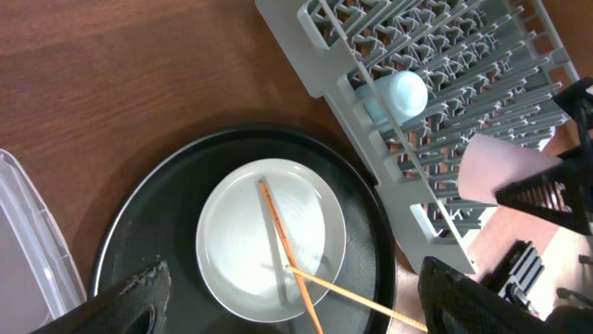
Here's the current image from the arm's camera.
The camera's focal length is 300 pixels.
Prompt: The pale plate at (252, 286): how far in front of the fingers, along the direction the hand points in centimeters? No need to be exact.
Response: 18 cm

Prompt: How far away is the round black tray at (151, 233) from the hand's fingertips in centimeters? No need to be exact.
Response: 27 cm

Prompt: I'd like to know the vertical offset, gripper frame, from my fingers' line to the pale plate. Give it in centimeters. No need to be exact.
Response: down 21 cm

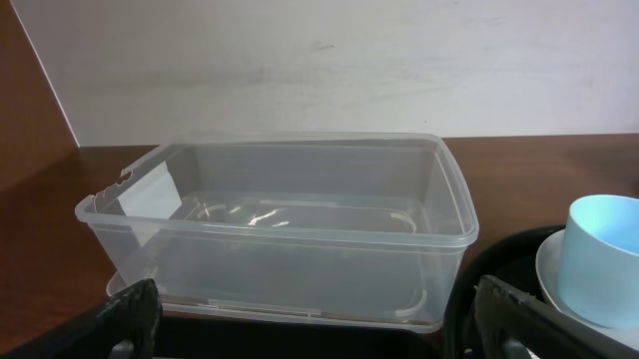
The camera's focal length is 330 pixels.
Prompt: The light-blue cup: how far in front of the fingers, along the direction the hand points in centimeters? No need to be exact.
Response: 11 cm

